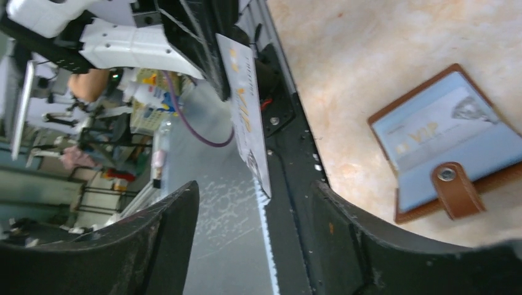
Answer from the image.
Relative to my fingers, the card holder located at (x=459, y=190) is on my right.
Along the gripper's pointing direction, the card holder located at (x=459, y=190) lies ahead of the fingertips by 12 mm.
